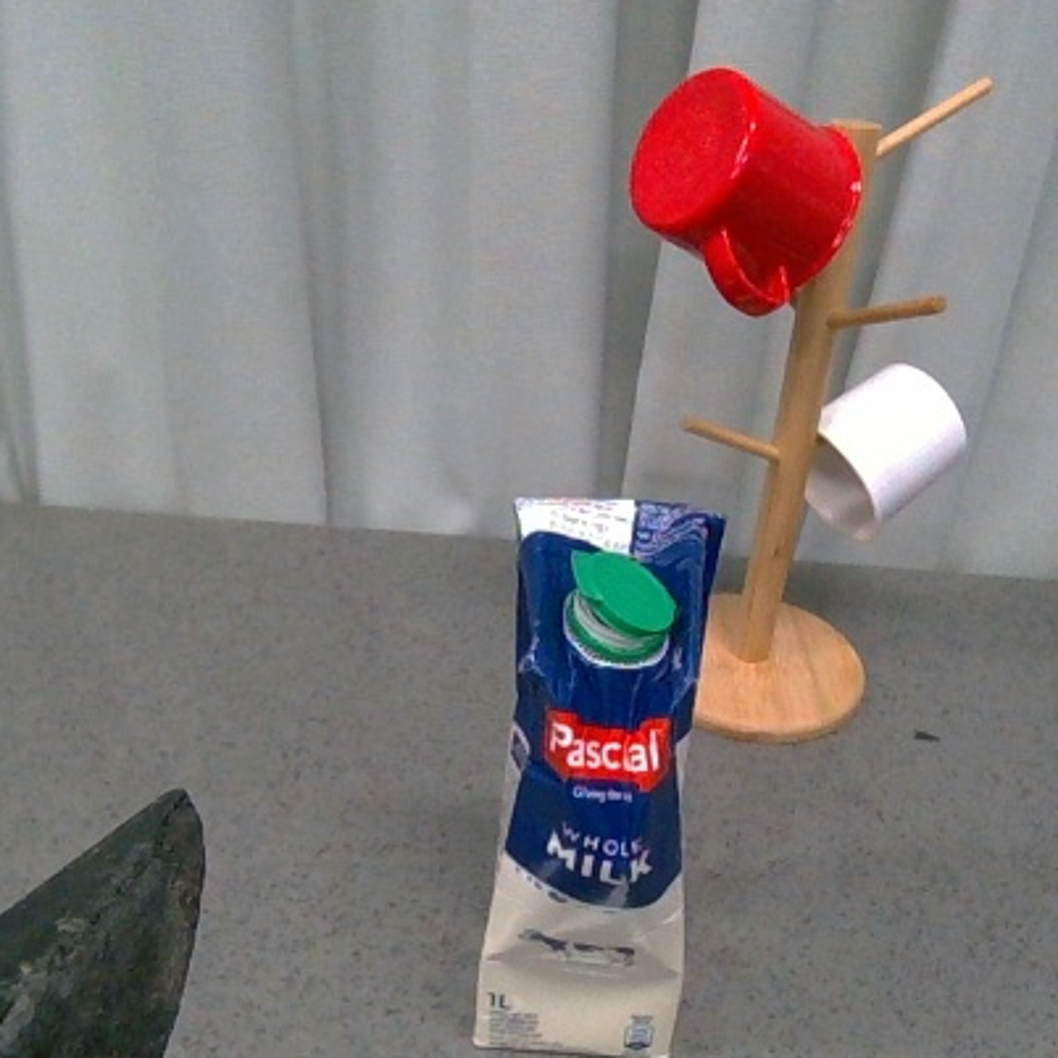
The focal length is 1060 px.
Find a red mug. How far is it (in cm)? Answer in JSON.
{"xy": [743, 180], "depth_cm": 39.5}
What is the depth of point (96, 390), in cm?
68.6
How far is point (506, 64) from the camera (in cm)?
56.3
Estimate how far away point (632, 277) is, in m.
0.631
